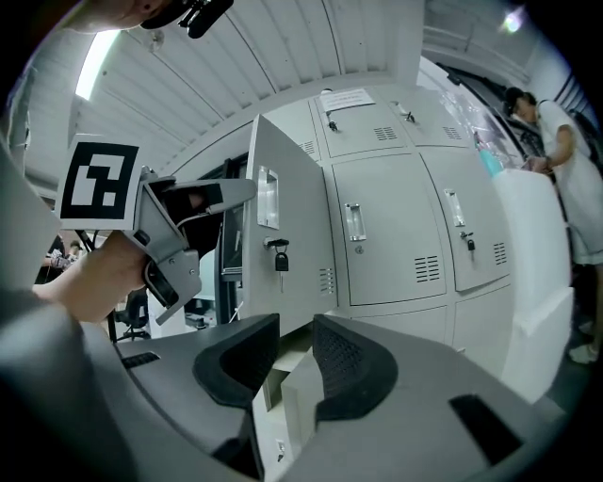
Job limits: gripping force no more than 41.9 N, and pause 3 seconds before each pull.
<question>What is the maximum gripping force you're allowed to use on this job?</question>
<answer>41.9 N</answer>
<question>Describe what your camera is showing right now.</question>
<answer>A wide-angle view shows a hand-held gripper in front of a set of pale grey metal compartments, with another gripper-like device on the left and a person standing on the right.</answer>
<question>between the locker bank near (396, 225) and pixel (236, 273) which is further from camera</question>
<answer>pixel (236, 273)</answer>
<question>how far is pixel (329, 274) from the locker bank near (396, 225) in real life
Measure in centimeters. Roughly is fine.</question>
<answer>22</answer>
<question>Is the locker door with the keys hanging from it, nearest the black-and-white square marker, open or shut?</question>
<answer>That locker door is open.</answer>
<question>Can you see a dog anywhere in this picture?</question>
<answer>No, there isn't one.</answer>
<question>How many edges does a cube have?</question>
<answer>A cube has twelve edges.</answer>
